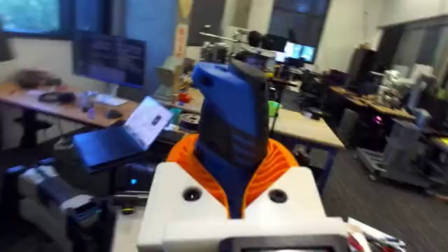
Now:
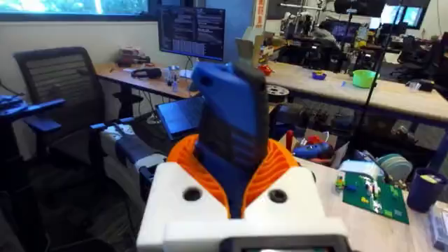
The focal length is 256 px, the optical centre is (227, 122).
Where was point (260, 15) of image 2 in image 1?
[180, 44]
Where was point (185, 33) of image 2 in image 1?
[104, 59]
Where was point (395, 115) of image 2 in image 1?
[293, 140]
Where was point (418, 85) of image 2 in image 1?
[310, 114]
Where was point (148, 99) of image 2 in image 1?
[57, 125]
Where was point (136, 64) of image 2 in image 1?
[44, 86]
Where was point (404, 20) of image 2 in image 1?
[302, 56]
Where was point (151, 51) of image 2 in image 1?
[63, 73]
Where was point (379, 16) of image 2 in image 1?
[283, 51]
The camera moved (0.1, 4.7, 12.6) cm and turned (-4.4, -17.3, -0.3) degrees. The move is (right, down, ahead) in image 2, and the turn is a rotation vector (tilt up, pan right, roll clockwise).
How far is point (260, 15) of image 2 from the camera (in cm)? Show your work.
In image 1: (180, 44)
Lens distortion: small
Without the rotation = (180, 44) rotated by (4.4, 17.3, 0.3) degrees = (258, 23)
Shift in y = 23 - 15 = 8 px, too small to triangulate
Estimated depth ≈ 298.3 cm
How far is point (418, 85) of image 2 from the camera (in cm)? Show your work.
In image 1: (310, 114)
Lens distortion: small
Without the rotation = (310, 114) rotated by (4.4, 17.3, 0.3) degrees = (409, 92)
Shift in x = 409 - 418 = -9 px, too small to triangulate
Estimated depth ≈ 238.2 cm
